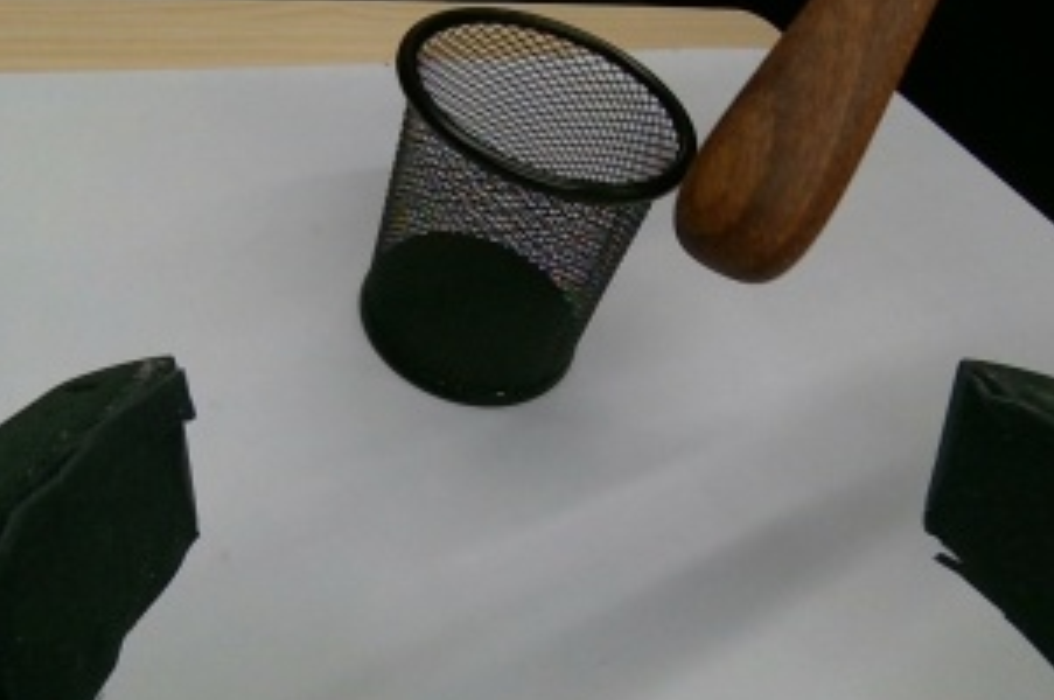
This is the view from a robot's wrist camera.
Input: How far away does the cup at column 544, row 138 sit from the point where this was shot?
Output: 262 mm.
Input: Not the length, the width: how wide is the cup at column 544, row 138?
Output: Something like 72 mm.
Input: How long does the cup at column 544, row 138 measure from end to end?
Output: It comes to about 128 mm.
